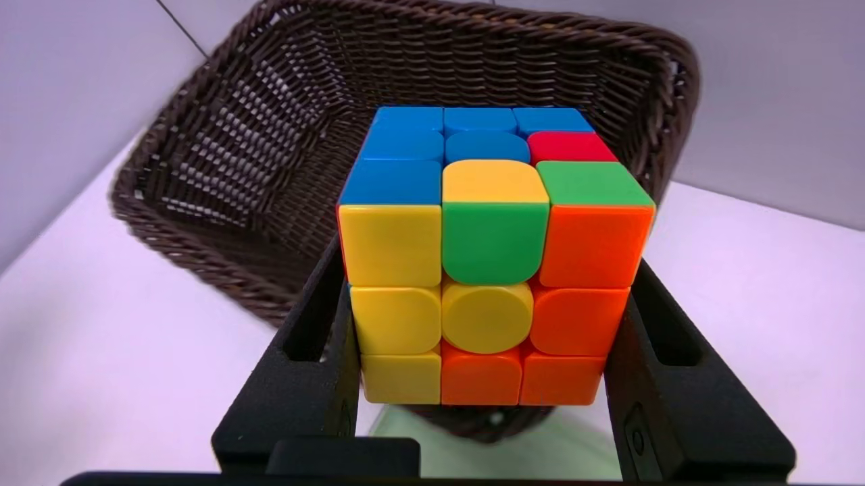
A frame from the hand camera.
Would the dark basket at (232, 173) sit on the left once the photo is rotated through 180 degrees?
No.
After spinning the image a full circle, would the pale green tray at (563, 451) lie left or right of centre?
Right.
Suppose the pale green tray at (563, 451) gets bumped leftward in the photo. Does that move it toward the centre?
Yes.
